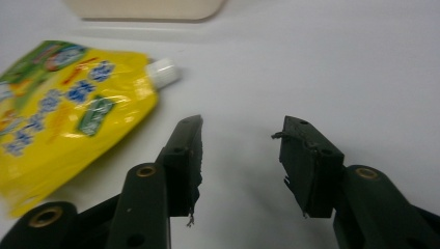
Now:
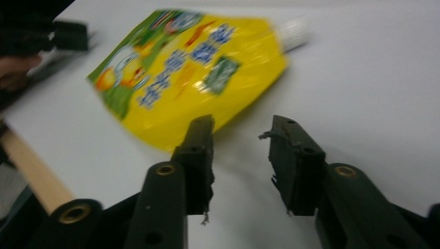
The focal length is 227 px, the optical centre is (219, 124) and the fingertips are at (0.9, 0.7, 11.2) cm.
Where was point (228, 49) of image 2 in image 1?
[105, 87]
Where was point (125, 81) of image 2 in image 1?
out of view
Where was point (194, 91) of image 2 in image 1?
[68, 133]
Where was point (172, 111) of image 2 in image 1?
[43, 156]
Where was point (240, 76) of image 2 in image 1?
[114, 115]
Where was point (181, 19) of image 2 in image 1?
[64, 53]
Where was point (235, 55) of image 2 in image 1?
[111, 93]
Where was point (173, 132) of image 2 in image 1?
[42, 181]
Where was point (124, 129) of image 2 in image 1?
out of view
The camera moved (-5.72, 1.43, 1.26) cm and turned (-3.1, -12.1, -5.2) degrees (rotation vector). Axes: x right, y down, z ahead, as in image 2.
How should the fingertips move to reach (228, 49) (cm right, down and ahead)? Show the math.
In image 1: (105, 87)
Lens distortion: small
Without the rotation = (105, 87) rotated by (3.1, 12.1, 5.2) degrees = (163, 70)
Disparity in x = 163 − 228 = -65 px
Pixels from centre = 163 − 219 = -56 px
Depth = (focal length × move right − pixels from centre × move ahead) / disparity = (227 × (-5.72) − (-56) × 1.26) / (-65) = (-1298.44 − (-70.56)) / (-65) = -1227.88 / (-65) = 18.9 cm
Right of the camera = (x − centre x) × depth / focal length = (228 − 219) × 18.9 / 227 = 0.7 cm
Down from the camera = (y − centre y) × depth / focal length = (49 − 124) × 18.9 / 227 = -6.2 cm
From the fingertips = (right, down, depth) − fingertips = (0.7, -6.2, 18.9) − (0.9, 0.7, 11.2) = (-0.2, -6.9, 7.7) cm
Between the fingers? no
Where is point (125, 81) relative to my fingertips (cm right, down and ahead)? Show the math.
In image 1: out of view, so can't triangulate
Depth by eye ≈ 21.2 cm
Right of the camera = (x − centre x) × depth / focal length = (125 − 219) × 21.2 / 227 = -8.8 cm
Down from the camera = (y − centre y) × depth / focal length = (81 − 124) × 21.2 / 227 = -4.0 cm
From the fingertips = (right, down, depth) − fingertips = (-8.8, -4.0, 21.2) − (0.9, 0.7, 11.2) = (-9.7, -4.7, 10.0) cm
Between the fingers? no
